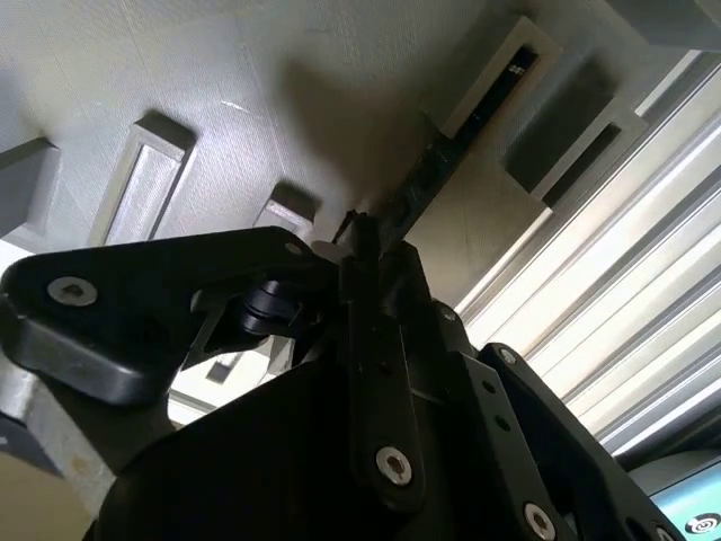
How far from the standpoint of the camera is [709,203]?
17.5 centimetres

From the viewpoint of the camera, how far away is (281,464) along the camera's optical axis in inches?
2.53

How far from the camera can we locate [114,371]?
2.51 inches

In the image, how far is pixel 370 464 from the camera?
0.199ft

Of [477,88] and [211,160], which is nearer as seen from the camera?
[477,88]

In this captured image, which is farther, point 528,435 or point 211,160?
point 211,160

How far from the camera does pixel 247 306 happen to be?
10.3 centimetres

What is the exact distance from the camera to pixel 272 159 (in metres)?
0.153

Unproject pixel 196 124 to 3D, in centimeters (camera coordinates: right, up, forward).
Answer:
(-5.3, 4.8, 14.6)

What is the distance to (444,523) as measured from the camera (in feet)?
0.210

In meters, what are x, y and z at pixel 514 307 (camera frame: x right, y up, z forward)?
(0.069, -0.017, 0.198)

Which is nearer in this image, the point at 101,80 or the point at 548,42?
the point at 548,42

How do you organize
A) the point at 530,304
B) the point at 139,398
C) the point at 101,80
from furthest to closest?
the point at 530,304, the point at 101,80, the point at 139,398

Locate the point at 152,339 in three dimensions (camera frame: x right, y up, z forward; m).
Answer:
(-0.032, -0.011, 0.069)

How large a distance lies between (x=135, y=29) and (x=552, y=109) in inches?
5.23

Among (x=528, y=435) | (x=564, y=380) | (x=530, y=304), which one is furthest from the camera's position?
(x=564, y=380)

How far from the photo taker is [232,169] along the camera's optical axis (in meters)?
0.154

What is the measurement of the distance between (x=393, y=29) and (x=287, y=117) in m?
0.042

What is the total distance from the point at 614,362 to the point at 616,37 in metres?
0.150

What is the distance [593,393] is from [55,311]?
0.789ft

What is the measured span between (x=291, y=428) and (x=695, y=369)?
0.779ft

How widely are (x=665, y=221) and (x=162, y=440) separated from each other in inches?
7.71

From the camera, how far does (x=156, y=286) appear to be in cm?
8.2
